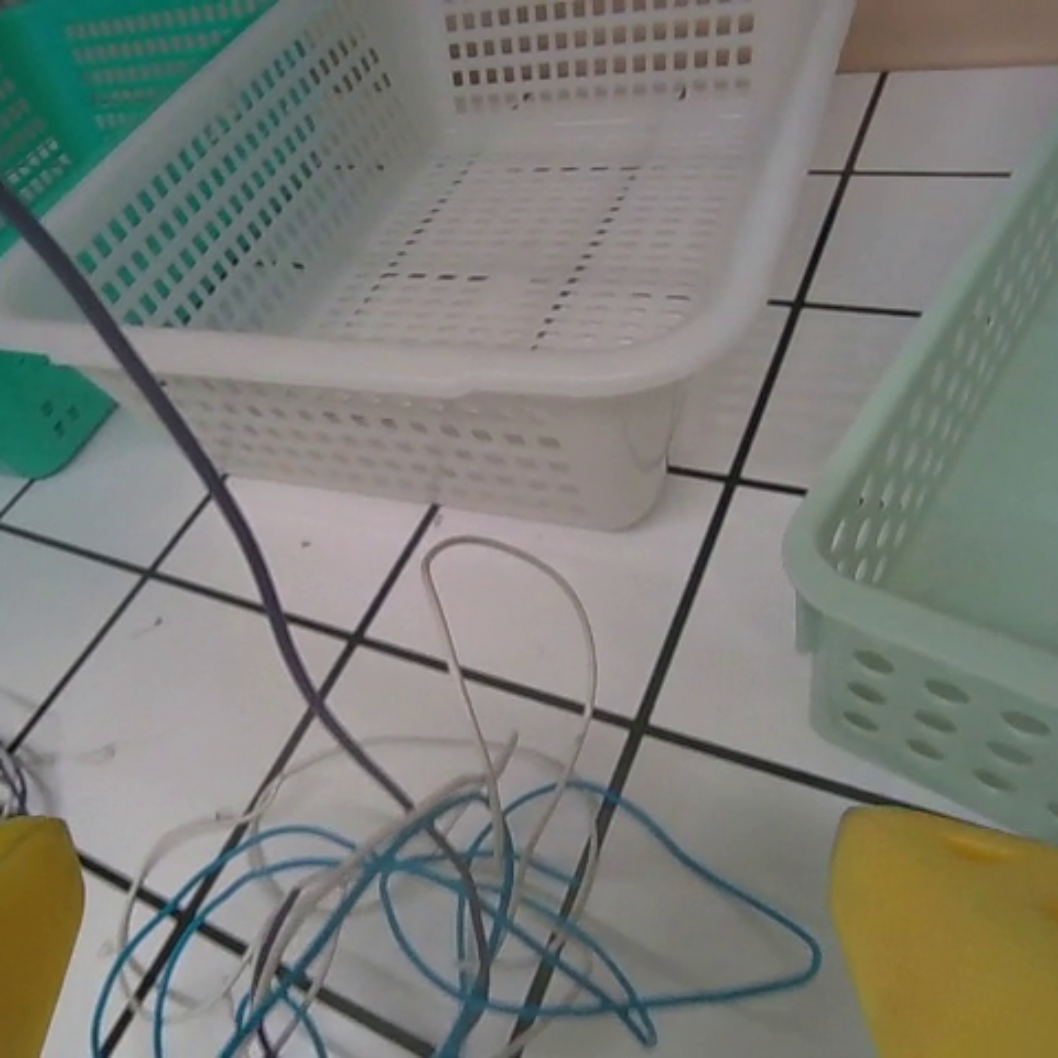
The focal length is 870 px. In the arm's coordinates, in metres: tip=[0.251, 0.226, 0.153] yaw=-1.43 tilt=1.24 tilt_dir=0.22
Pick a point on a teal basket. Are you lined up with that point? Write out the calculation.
Teal basket: pixel (966, 538)
Spot straight below the gripper: below the image
Offset right in the image ~ 0.129 m
Offset up in the image ~ 0.139 m
Image right, in the arm's axes = (cos(yaw), sin(yaw)) = (cos(-1.43), sin(-1.43)) = (0.140, -0.990)
Image up, in the arm's axes = (-sin(yaw), cos(yaw)) = (0.990, 0.140)
Move = offset right * image right + offset up * image up = 0.129 * (0.140, -0.990) + 0.139 * (0.990, 0.140) = (0.156, -0.108) m
Target = tip + move = (0.251, 0.226) + (0.156, -0.108) = (0.407, 0.118) m
Length of the move = sqrt(0.156**2 + (-0.108)**2) = 0.190 m
Lined up (within 0.02 m)? 0.190 >= 0.02, so no
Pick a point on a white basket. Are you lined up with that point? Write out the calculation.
White basket: pixel (426, 252)
Spot straight below the gripper: below the image
Offset right in the image ~ -0.034 m
Offset up in the image ~ 0.364 m
Image right, in the arm's axes = (cos(yaw), sin(yaw)) = (cos(-1.43), sin(-1.43)) = (0.140, -0.990)
Image up, in the arm's axes = (-sin(yaw), cos(yaw)) = (0.990, 0.140)
Move = offset right * image right + offset up * image up = -0.034 * (0.140, -0.990) + 0.364 * (0.990, 0.140) = (0.356, 0.085) m
Target = tip + move = (0.251, 0.226) + (0.356, 0.085) = (0.607, 0.311) m
Length of the move = sqrt(0.356**2 + 0.085**2) = 0.366 m
Lined up (within 0.02 m)? 0.366 >= 0.02, so no
